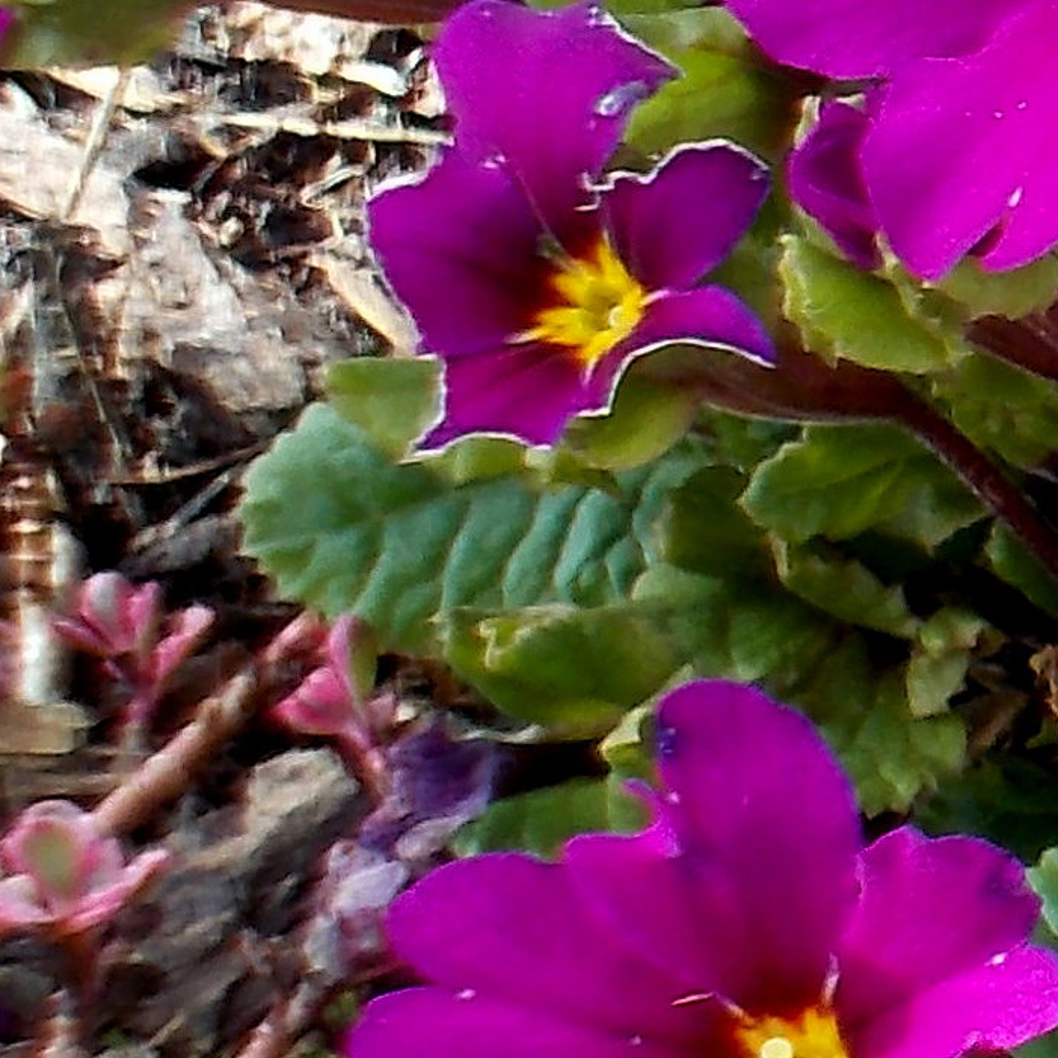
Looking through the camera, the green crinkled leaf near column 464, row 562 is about 8.8 inches away.
